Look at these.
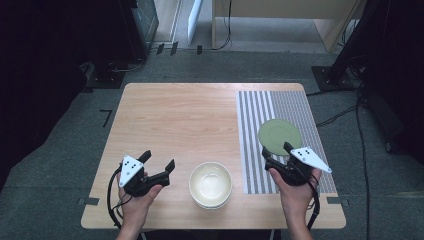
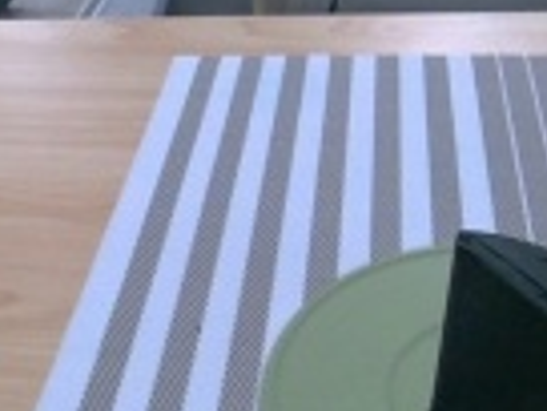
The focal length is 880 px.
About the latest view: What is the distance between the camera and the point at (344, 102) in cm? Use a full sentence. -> The camera sees the point at (344, 102) at a depth of 44 centimetres.
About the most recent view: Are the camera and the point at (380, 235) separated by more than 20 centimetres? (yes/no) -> Yes
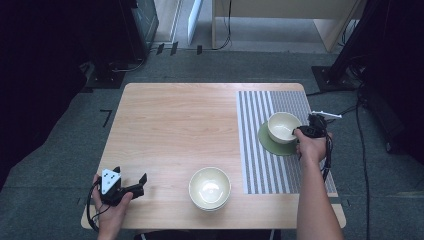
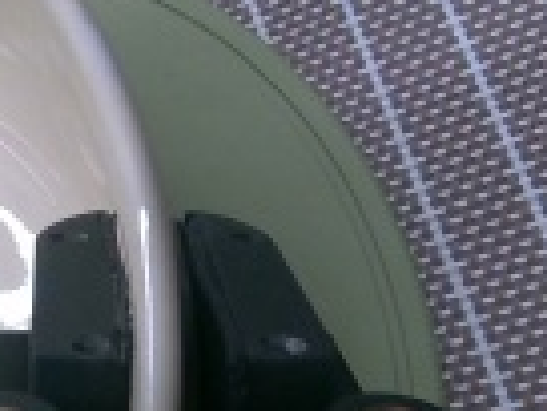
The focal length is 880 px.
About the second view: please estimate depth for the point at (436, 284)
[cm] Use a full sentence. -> The distance from the camera to the point at (436, 284) is 33 centimetres.
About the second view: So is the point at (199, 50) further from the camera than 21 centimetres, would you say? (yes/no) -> Yes
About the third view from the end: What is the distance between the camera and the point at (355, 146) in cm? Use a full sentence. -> The point at (355, 146) sits 41 centimetres from the camera.
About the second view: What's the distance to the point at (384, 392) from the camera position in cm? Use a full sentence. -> From where the picture was taken, the point at (384, 392) is about 29 centimetres away.
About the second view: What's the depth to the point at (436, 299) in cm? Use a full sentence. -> The distance between the camera and the point at (436, 299) comes out to 32 centimetres.
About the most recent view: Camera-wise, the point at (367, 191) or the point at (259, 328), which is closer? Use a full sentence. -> The nearer to the camera, of the point at (367, 191) and the point at (259, 328), is the point at (259, 328).
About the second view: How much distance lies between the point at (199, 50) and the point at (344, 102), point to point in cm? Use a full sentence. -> The distance separating the point at (199, 50) and the point at (344, 102) is roughly 10 centimetres.
